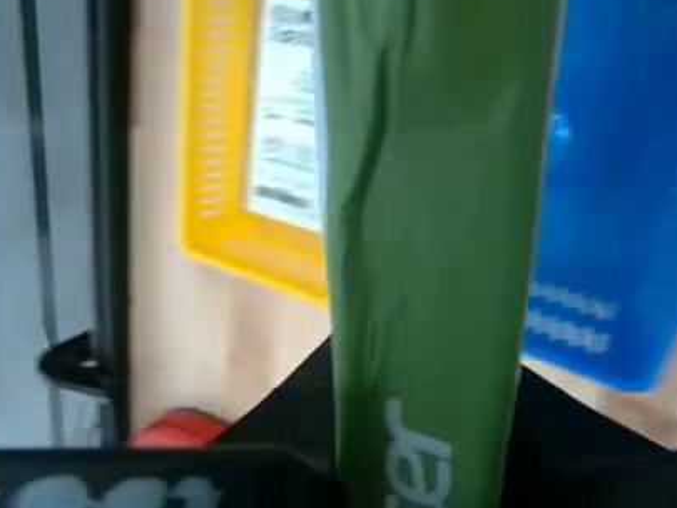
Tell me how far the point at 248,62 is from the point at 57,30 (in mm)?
1722

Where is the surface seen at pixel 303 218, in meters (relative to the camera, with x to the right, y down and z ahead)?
(-0.019, -0.019, 0.290)

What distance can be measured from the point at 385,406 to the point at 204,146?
0.24 meters

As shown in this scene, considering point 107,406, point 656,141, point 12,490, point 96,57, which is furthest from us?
point 107,406

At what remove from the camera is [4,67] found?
186.0cm

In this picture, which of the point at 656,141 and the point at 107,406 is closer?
the point at 656,141

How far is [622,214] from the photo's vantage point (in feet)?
0.75

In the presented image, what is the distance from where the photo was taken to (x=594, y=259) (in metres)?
0.24

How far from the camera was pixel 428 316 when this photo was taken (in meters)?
0.06

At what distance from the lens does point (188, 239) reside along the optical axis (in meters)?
0.28

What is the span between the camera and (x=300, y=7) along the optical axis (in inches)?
10.21

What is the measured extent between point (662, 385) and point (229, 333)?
0.26 metres

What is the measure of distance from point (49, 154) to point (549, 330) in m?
2.00

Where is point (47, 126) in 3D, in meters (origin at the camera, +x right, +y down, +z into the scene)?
(-0.969, -0.426, 1.829)

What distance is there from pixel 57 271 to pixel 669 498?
2.26 metres

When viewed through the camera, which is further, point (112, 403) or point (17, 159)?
point (17, 159)

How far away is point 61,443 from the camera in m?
2.41

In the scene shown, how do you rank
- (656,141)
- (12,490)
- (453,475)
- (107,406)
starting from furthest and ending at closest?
1. (107,406)
2. (656,141)
3. (453,475)
4. (12,490)

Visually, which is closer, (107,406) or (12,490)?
(12,490)

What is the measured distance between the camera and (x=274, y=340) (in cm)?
35.3

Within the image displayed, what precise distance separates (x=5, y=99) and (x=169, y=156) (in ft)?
6.32

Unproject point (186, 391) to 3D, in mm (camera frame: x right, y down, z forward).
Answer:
(-115, 104, 413)

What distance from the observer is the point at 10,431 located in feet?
8.55
